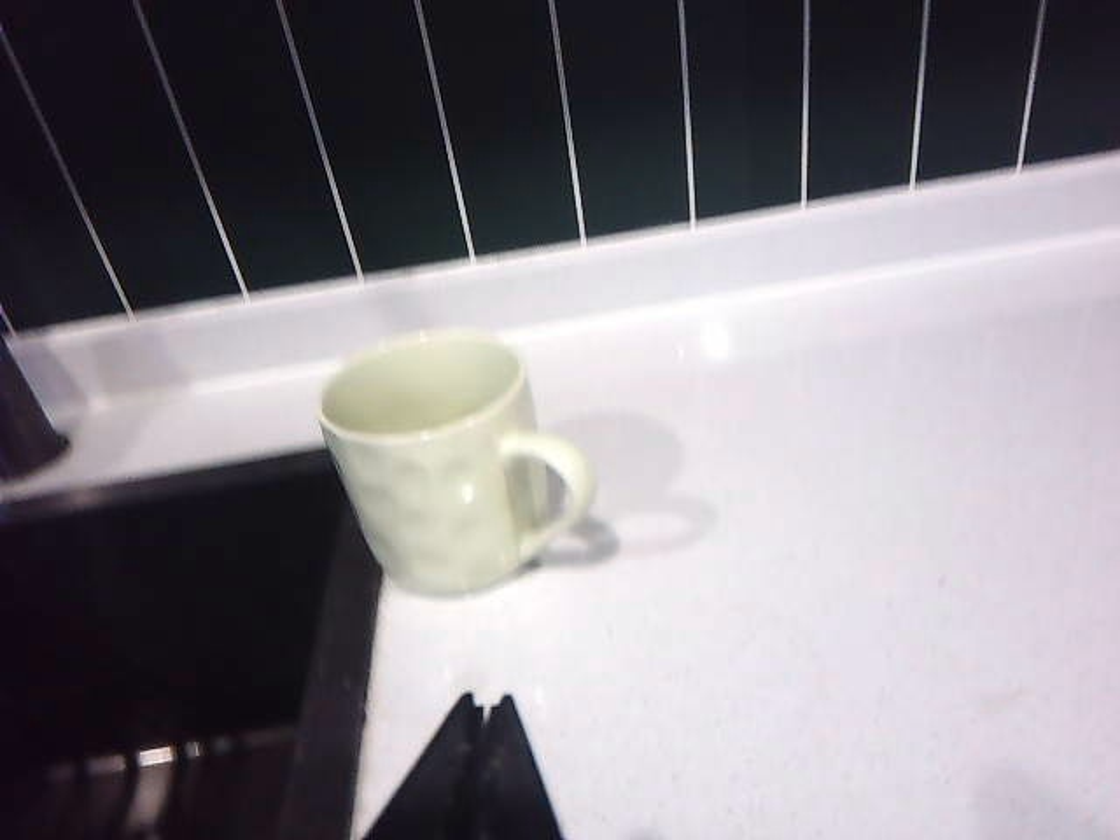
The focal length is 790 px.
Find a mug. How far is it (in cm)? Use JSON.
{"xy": [440, 462], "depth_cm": 30.5}
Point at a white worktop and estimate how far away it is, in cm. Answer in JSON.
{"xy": [840, 527], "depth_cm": 35.6}
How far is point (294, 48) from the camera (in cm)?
46.7
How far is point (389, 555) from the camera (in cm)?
34.3
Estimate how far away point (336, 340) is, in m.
0.55
